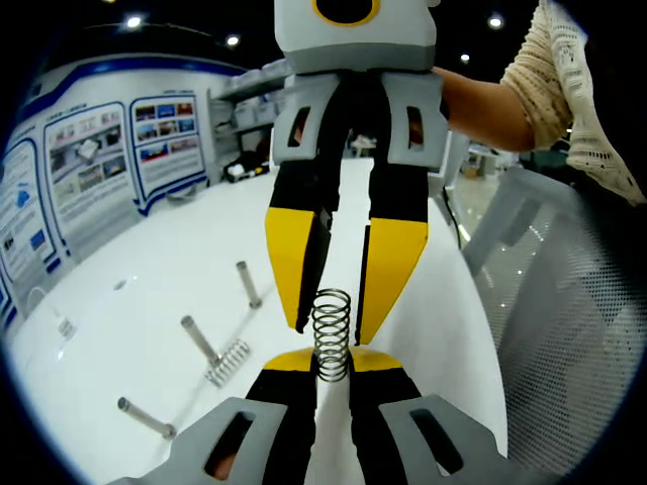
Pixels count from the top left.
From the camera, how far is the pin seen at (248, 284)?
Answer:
215mm
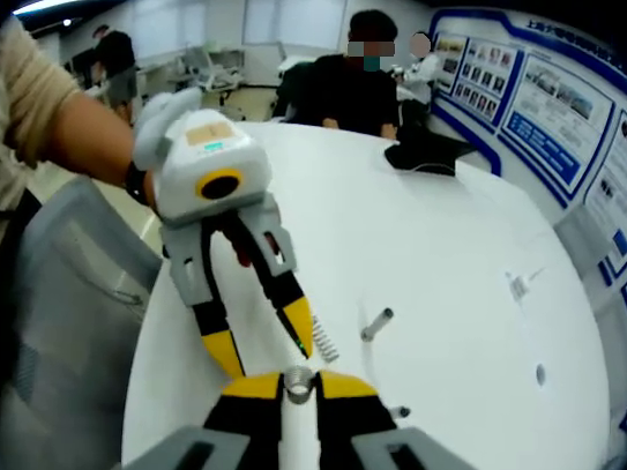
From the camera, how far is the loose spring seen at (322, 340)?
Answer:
235mm
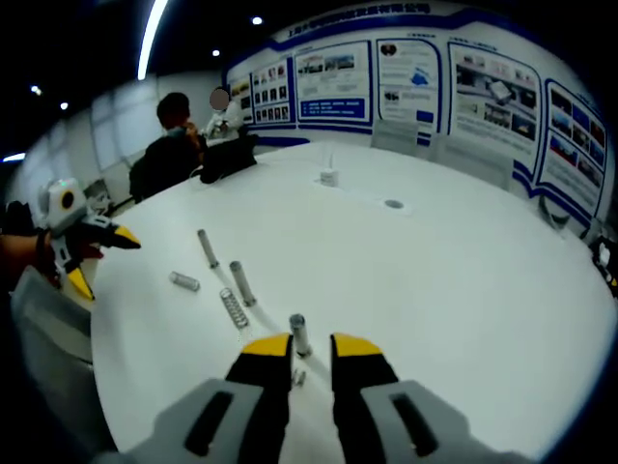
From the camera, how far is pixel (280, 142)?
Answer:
3067mm
